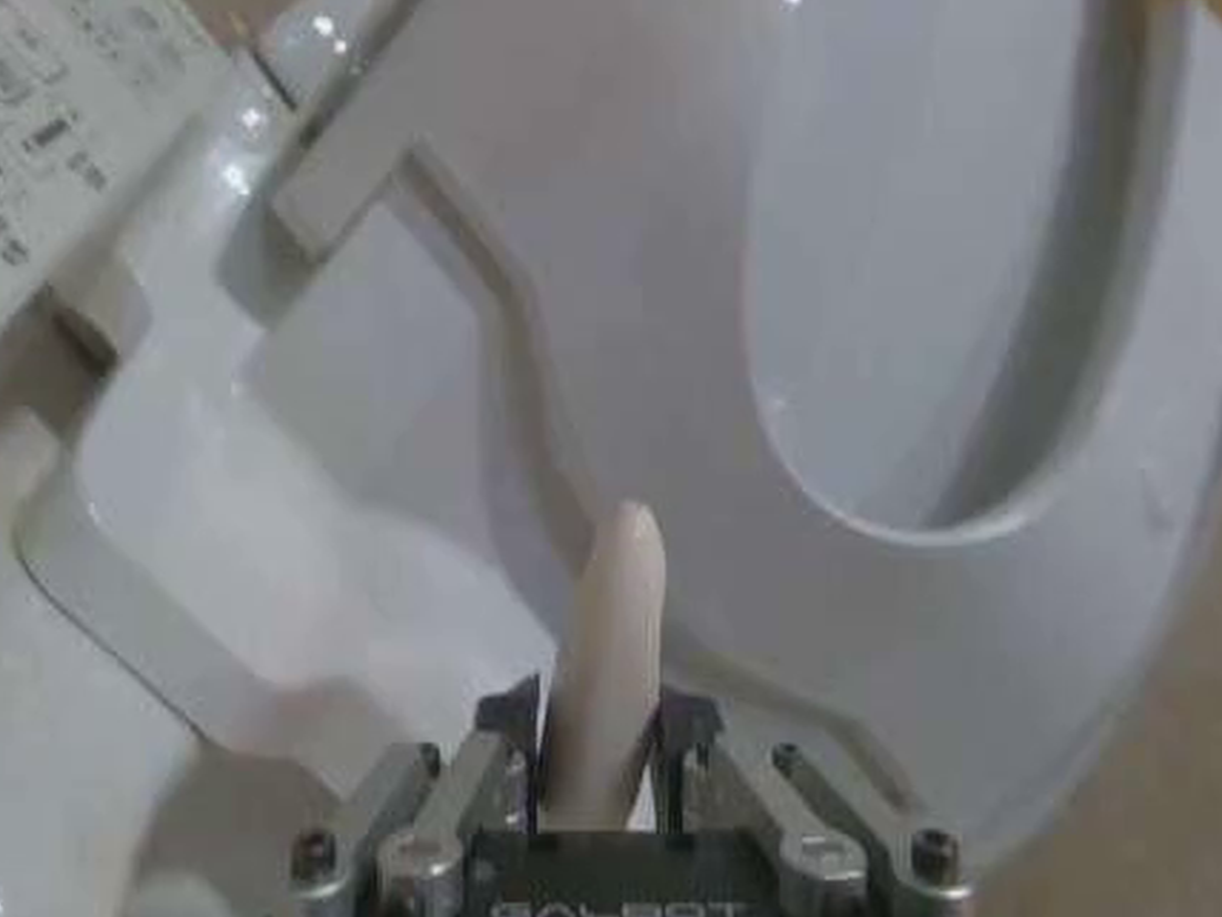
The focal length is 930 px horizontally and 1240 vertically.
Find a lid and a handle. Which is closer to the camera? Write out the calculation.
Lid: at (935, 167), depth ~ 40.6 cm
Handle: at (618, 638), depth ~ 17.6 cm
Comparison: 17.6 < 40.6
Answer: handle
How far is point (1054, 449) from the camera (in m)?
0.407
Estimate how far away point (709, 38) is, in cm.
29.7
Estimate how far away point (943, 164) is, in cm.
40.8
